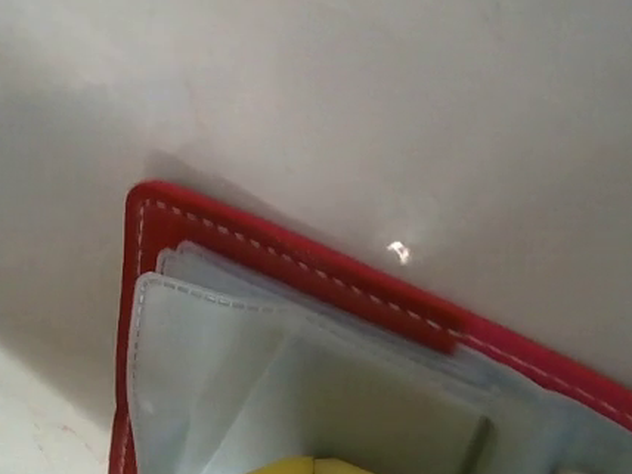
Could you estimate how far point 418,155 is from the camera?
76 mm

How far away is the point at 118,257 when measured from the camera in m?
0.112

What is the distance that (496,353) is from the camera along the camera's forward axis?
0.254ft

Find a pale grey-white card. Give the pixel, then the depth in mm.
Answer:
(386, 411), 87 mm

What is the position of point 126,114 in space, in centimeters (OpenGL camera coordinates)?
(-3.2, 2.1, -9.9)

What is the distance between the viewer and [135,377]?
0.114 m

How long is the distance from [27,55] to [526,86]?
0.287ft

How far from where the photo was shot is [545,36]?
0.214 feet

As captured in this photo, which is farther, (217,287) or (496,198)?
(217,287)

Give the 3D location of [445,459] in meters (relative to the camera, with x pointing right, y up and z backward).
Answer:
(0.019, -0.033, -0.085)

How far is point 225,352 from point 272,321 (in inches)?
0.50

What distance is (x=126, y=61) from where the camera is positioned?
96 millimetres

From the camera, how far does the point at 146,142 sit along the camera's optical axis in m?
0.099

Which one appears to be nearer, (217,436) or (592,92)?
(592,92)

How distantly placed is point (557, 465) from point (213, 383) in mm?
58

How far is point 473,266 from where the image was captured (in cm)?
7.7

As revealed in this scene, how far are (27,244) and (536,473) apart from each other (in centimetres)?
10.9
